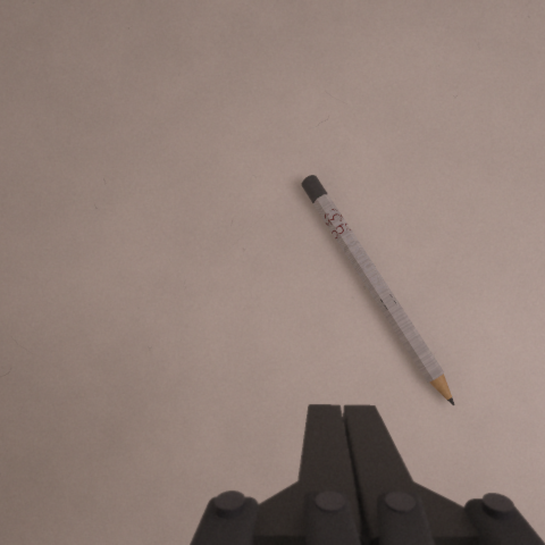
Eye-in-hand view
[request] Estimate how far from the lens point (341,266) is.
1) 39.0 cm
2) 23.5 cm
[reply] 2) 23.5 cm
[request] Robot: what's my move to the pencil in my own frame, on all axes?
1) right 2.7 cm / down 2.1 cm / forward 11.3 cm
2) left 2.7 cm / up 2.1 cm / forward 11.3 cm
3) left 2.7 cm / down 2.1 cm / forward 11.3 cm
4) right 2.7 cm / up 2.1 cm / forward 11.3 cm
[reply] 4) right 2.7 cm / up 2.1 cm / forward 11.3 cm
[request] Up or down, in the image from the gripper's camera, to point the fingers at point (341,266)?
1) down
2) up
[reply] 2) up
[request] How far forward of the tool tip is point (43,27), along the tool axis?
1) 5.6 cm
2) 19.5 cm
3) 10.4 cm
4) 3.0 cm
[reply] 2) 19.5 cm
